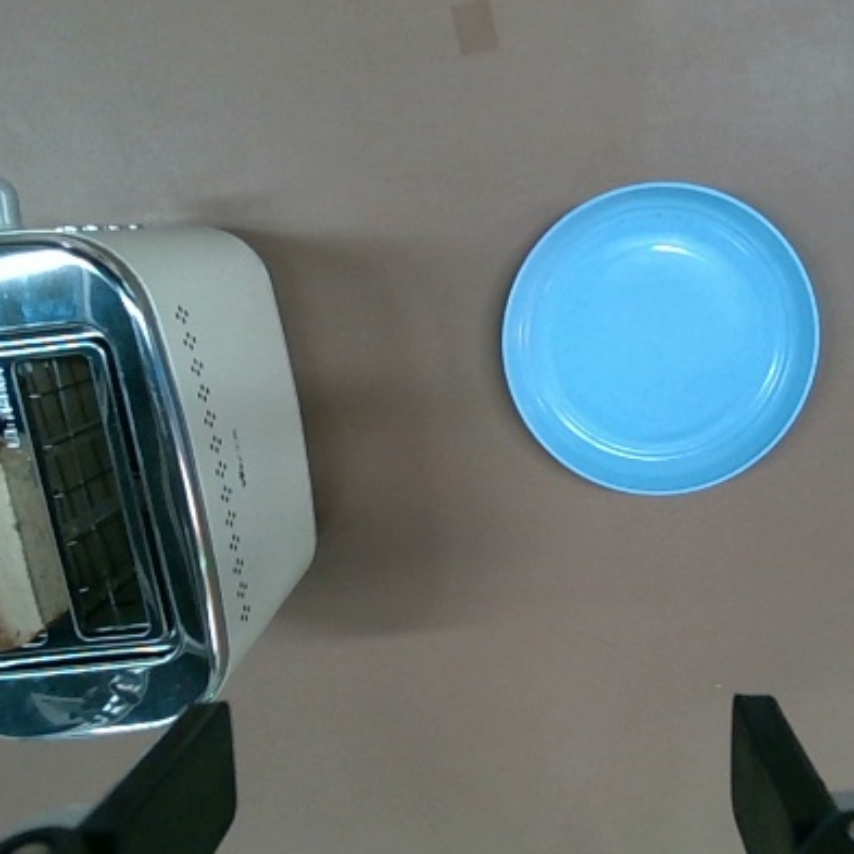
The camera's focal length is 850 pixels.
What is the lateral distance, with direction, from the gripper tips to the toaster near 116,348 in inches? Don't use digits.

Left by seven inches.

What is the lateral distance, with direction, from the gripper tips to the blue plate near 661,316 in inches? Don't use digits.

Right by three inches.

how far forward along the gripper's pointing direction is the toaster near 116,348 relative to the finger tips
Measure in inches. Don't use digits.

Nine inches.

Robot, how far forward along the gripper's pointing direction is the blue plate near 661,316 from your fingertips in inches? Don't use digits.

Fifteen inches.

